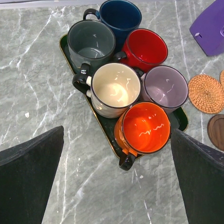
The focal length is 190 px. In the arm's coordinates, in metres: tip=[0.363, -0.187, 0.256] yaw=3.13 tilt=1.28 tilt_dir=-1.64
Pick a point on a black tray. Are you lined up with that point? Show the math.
Black tray: at (101, 122)
Spot straight below the gripper: (94, 165)
Gap right in the picture ≈ 0.008 m
Gap up in the picture ≈ 0.085 m
Picture right, in the arm's axes = (cos(yaw), sin(yaw)) = (cos(3.13), sin(3.13)) = (-1.000, 0.012)
Picture up, in the arm's axes = (-sin(yaw), cos(yaw)) = (-0.012, -1.000)
Move = gap right * picture right + gap up * picture up = 0.008 * (-1.000, 0.012) + 0.085 * (-0.012, -1.000) = (-0.009, -0.085) m
New position = tip + move = (0.363, -0.187) + (-0.009, -0.085) = (0.354, -0.272) m
Distance to move = sqrt((-0.009)^2 + (-0.085)^2) = 0.085 m
Lined up (within 0.02 m)? 0.085 >= 0.02, so no
